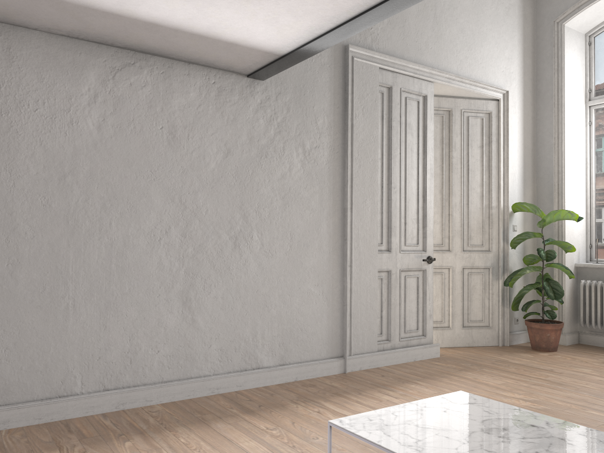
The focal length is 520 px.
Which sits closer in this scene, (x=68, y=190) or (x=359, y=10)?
(x=359, y=10)

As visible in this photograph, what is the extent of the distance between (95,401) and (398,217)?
3091 mm

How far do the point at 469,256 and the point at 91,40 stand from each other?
172 inches

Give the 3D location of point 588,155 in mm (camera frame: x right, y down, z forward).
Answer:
(3467, -913, 6320)

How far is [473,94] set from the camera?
5.85 m

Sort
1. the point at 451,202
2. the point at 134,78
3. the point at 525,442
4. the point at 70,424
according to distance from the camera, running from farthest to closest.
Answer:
1. the point at 451,202
2. the point at 134,78
3. the point at 70,424
4. the point at 525,442

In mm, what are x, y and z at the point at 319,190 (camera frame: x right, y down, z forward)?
(151, -353, 4527)

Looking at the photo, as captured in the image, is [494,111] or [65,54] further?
[494,111]

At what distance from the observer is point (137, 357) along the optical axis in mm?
3622

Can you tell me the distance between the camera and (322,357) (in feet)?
14.8

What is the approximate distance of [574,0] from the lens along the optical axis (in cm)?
603

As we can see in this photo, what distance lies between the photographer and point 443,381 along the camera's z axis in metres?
4.34

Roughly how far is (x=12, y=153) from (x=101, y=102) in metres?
0.65

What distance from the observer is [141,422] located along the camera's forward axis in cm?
330

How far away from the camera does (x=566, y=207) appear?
240 inches

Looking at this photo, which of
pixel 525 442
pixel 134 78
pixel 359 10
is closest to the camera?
pixel 525 442

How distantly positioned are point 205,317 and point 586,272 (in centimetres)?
461

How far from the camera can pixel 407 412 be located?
2301 millimetres

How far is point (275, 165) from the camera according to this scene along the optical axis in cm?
428

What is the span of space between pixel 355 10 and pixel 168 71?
1.51 m

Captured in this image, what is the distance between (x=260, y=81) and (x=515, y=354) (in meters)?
3.81

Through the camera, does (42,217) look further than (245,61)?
No

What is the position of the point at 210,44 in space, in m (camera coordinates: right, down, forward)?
(-0.61, -1.25, 3.50)
